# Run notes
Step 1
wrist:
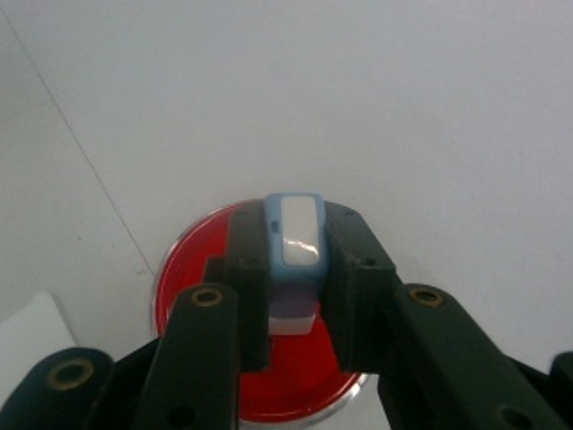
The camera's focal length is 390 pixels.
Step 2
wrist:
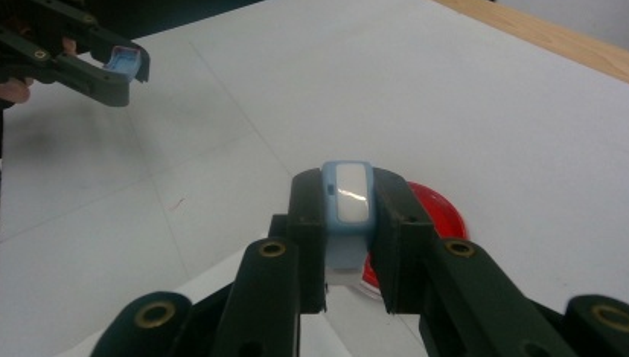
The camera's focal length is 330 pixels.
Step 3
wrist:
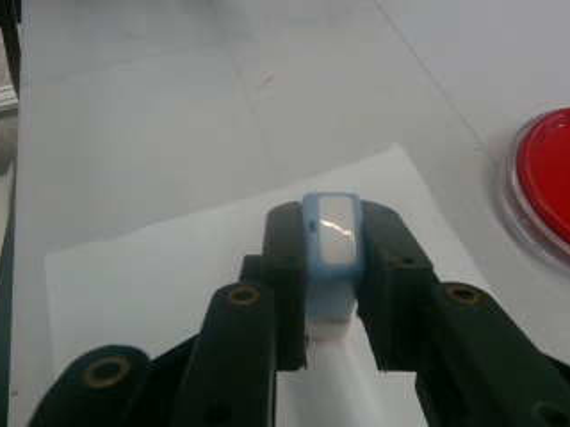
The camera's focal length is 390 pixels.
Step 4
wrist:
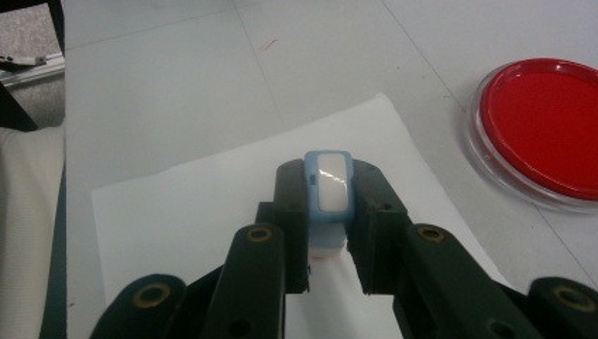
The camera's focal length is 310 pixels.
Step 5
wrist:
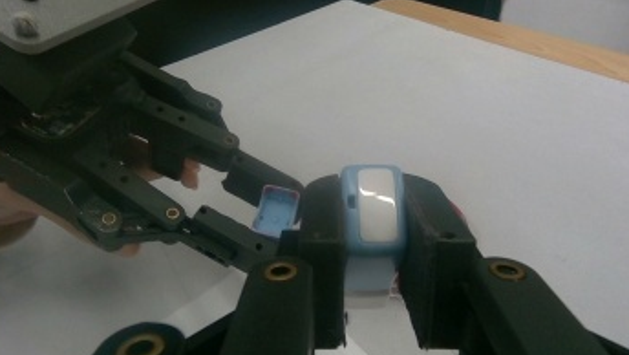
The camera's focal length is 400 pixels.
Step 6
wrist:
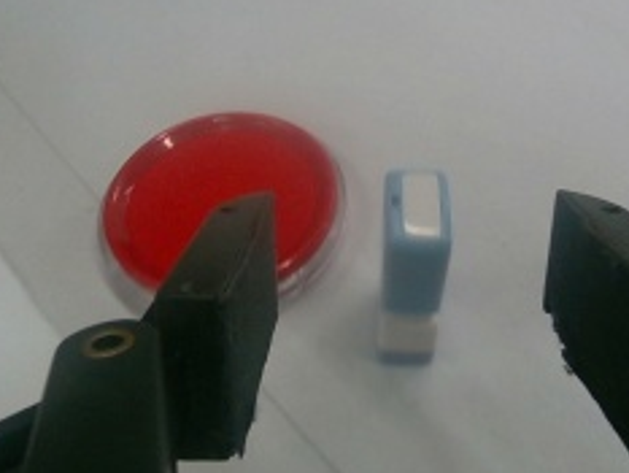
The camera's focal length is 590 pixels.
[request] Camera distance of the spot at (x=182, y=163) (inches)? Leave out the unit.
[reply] 8.1
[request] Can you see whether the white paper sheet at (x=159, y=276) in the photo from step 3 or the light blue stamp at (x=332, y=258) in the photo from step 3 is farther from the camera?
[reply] white paper sheet
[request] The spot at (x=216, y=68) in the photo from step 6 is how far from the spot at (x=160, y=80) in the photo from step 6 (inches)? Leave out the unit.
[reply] 1.0
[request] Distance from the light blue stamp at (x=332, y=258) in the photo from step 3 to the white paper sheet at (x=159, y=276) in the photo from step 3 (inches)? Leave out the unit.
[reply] 3.5
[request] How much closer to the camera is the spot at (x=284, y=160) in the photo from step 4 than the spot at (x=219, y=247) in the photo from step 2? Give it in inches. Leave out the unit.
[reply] 2.6
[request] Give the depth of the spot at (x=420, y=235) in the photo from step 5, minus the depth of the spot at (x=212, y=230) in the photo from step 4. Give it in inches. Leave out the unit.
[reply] -2.2
